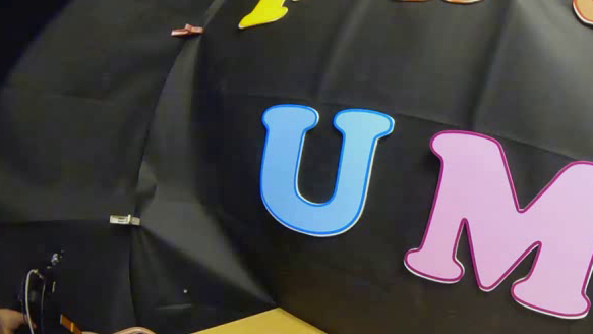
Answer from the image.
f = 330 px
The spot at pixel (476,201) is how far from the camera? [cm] about 50.7 centimetres
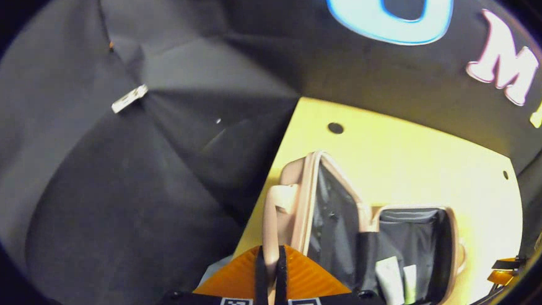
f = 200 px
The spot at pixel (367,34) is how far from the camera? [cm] about 34.1 centimetres
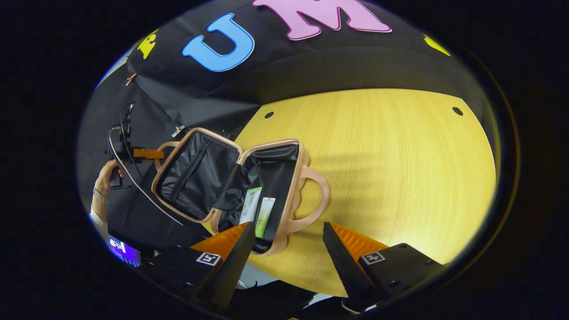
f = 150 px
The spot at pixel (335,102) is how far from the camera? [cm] about 51.8 centimetres
